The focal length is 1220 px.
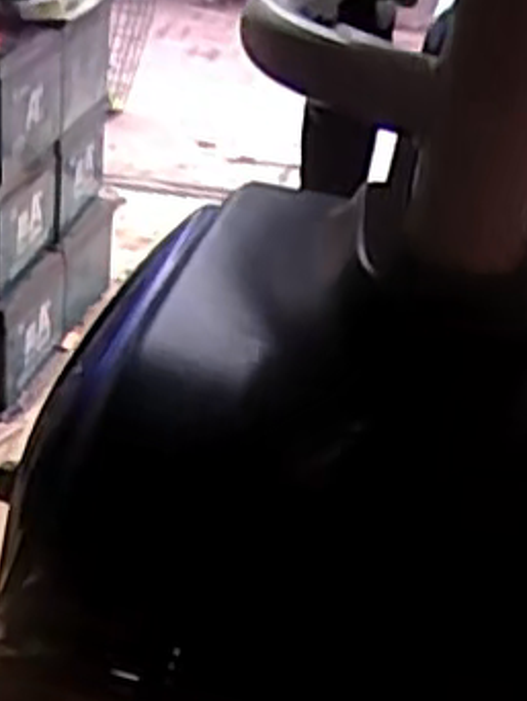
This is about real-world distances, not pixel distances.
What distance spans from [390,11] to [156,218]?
947 mm

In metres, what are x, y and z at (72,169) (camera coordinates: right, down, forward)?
(-0.183, -0.172, 1.180)

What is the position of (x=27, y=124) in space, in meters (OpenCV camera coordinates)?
(-0.198, -0.189, 1.035)

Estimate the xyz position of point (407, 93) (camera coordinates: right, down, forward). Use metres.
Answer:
(0.042, -0.075, 0.368)

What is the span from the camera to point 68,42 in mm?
1090

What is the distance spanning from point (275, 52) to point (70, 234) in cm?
82.9

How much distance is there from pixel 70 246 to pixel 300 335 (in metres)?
0.844

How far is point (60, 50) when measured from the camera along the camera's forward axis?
107.9cm

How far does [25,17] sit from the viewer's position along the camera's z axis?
1063 mm

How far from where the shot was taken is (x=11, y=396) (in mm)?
1080

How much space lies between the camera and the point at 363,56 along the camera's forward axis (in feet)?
1.211

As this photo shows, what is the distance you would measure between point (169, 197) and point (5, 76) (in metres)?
0.614

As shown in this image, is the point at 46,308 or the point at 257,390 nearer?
the point at 257,390

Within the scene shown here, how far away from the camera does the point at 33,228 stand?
1082 mm

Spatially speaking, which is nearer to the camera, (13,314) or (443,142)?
(443,142)

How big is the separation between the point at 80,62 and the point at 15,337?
0.258m

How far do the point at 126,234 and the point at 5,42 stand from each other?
20.63 inches

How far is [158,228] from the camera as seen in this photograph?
149.6cm

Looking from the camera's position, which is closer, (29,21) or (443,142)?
(443,142)

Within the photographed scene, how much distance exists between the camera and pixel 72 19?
3.574ft

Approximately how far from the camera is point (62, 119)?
110.7 centimetres
